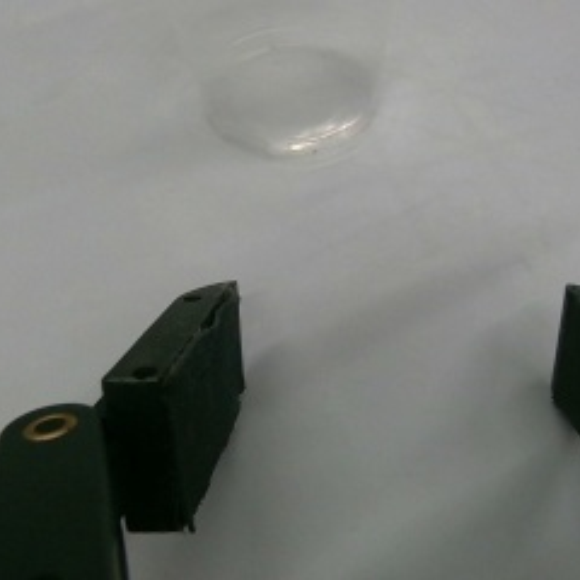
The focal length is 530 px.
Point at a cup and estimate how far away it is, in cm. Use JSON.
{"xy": [286, 54], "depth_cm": 16.4}
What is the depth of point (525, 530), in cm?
9.6
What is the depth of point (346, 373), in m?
0.111
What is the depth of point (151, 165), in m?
0.141
